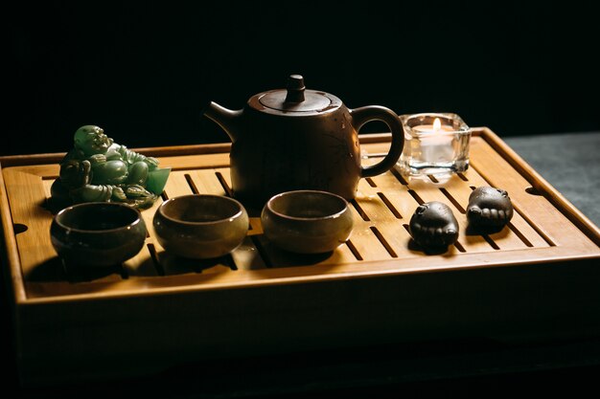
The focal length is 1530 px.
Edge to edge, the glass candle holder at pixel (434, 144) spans 0.06 metres.
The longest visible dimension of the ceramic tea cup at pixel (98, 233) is 0.07 metres.
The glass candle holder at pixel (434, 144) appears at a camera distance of 1.28 metres.
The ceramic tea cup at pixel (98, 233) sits 1.06 metres from the camera.
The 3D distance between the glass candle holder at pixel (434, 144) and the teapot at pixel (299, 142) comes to 0.16 metres.
